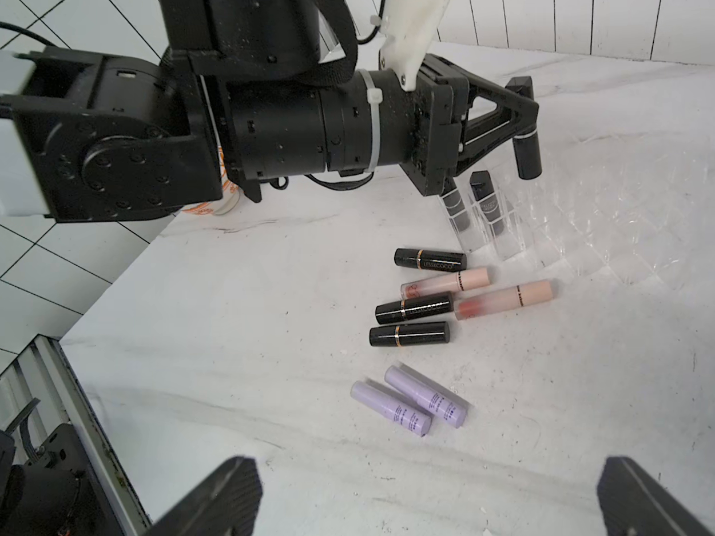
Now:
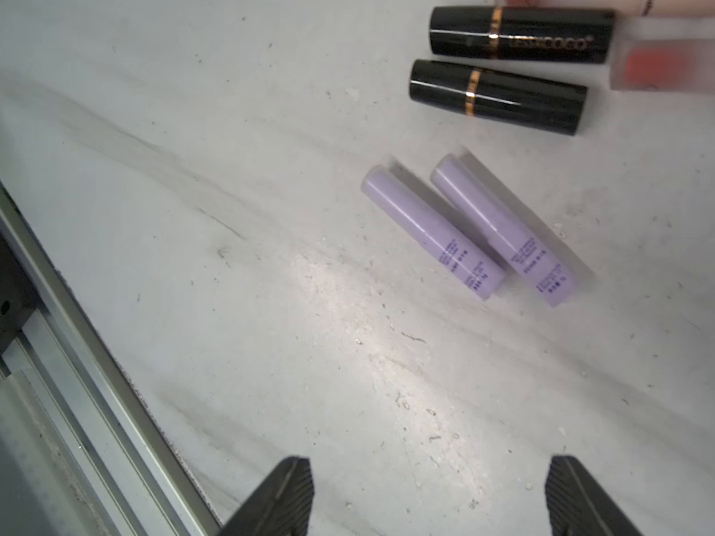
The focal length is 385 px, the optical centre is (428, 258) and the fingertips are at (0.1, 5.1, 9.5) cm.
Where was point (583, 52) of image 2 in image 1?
[442, 309]
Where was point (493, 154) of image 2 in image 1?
[414, 361]
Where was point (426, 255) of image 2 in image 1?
[388, 422]
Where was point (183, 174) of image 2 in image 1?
[246, 419]
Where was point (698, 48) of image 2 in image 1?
[482, 297]
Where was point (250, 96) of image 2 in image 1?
[289, 366]
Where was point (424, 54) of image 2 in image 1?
[374, 325]
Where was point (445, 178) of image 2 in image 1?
[391, 376]
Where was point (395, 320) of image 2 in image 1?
[376, 470]
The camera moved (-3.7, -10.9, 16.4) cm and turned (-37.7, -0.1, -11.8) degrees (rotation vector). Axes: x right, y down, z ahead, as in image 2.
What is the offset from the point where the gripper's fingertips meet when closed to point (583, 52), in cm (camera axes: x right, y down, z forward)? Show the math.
Same point in image 1: (442, 309)
Lens distortion: small
With the camera's turn undone = (442, 309) rotated by (37.7, 0.1, 11.8) degrees = (462, 39)
Shift in x = 462 - 583 = -121 px
Pixels from centre = 462 - 428 = 34 px
Depth = (focal length * move right - pixels from centre * move ahead) / shift = (385 * (-3.7) - 34 * 16.4) / (-121) = (-1424.5 - 557.6) / (-121) = -1982.1 / (-121) = 16.4 cm
Right of the camera: about 6.6 cm
Down from the camera: about -8.2 cm
Offset = (right, down, depth) - fingertips = (6.6, -8.2, 16.4) - (0.1, 5.1, 9.5) = (6.5, -13.3, 6.9) cm
Between the fingers? no
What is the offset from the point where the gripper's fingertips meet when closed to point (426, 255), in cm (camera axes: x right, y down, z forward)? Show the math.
Same point in image 1: (388, 422)
Lens distortion: small, but non-square pixels can throw off triangulation
Estimated depth: about 19.8 cm
Right of the camera = (x - centre x) * depth / focal length = (426 - 428) * 19.8 / 385 = -0.1 cm
Down from the camera = (y - centre y) * depth / focal length = (255 - 258) * 19.8 / 385 = -0.2 cm
Offset = (right, down, depth) - fingertips = (-0.1, -0.2, 19.8) - (0.1, 5.1, 9.5) = (-0.2, -5.3, 10.3) cm
Between the fingers? no
